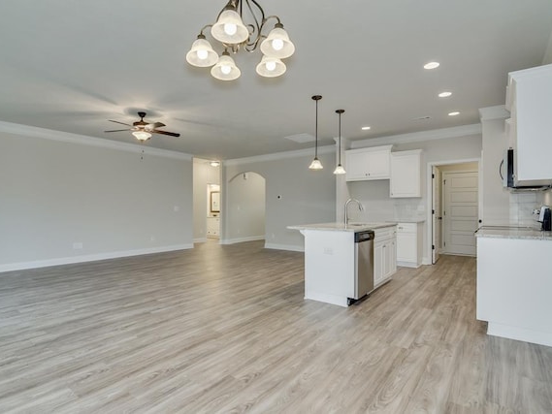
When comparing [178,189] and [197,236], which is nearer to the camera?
[178,189]

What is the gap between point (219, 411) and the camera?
1758mm

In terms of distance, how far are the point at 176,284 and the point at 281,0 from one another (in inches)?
156

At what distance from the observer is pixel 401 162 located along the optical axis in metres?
6.22

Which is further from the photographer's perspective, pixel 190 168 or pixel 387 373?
pixel 190 168

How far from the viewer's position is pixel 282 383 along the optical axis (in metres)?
2.05

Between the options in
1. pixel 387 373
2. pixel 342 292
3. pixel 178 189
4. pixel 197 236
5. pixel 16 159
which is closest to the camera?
pixel 387 373

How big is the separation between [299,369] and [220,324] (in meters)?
1.12

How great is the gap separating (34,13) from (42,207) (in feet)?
15.5

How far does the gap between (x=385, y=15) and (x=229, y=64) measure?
1.34m

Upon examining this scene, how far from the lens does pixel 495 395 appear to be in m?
1.95

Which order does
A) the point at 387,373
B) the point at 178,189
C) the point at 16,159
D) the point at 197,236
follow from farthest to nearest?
1. the point at 197,236
2. the point at 178,189
3. the point at 16,159
4. the point at 387,373

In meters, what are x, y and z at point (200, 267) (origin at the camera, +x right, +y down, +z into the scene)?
(-1.52, 1.21, 6.01)

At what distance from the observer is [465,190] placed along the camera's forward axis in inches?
299

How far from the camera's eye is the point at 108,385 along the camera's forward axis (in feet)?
6.60

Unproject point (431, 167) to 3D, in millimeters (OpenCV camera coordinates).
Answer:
(3135, -805, 6194)

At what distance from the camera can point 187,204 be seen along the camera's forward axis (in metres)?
8.64

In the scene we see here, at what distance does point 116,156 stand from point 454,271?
24.8 feet

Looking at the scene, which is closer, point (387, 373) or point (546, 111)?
point (387, 373)

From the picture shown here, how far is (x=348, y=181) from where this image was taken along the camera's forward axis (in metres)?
6.91

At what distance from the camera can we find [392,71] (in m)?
3.47

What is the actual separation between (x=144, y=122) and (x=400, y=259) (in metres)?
5.31

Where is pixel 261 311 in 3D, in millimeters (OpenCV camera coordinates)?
(-169, 1193, 3434)
